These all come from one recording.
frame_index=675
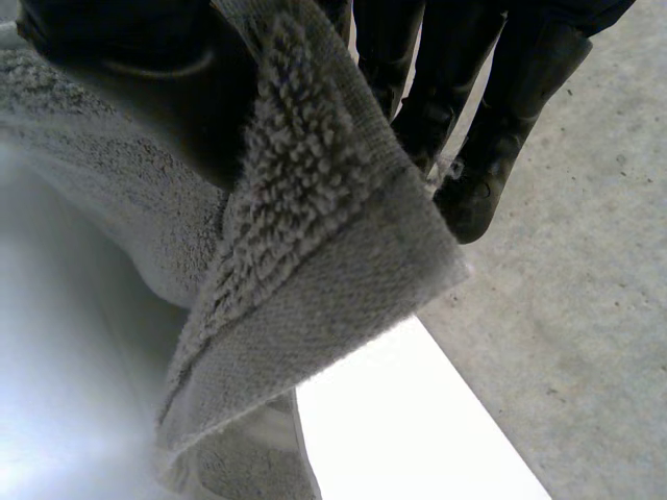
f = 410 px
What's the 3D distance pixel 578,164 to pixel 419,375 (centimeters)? 40.2
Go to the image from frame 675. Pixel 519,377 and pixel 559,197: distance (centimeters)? 29.4
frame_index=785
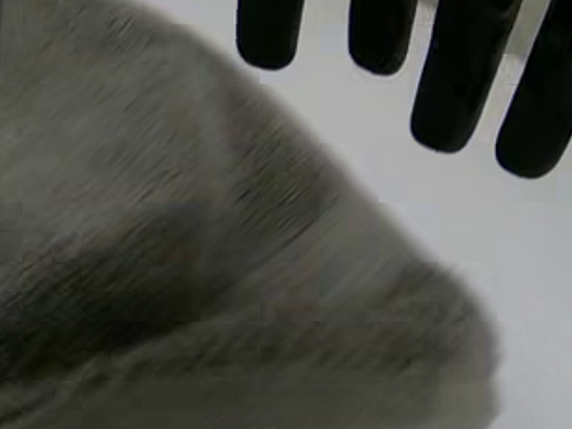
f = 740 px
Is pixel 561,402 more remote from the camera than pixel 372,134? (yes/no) No
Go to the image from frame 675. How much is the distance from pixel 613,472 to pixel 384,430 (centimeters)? 36.3
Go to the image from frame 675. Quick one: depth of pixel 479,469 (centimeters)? 56.7
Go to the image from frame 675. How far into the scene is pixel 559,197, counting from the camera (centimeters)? 63.1
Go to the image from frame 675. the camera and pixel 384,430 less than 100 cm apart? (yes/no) Yes
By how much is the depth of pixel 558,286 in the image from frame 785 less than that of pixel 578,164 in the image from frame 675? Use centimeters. 22.0
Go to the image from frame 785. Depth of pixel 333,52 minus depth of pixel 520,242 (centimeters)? 9.3
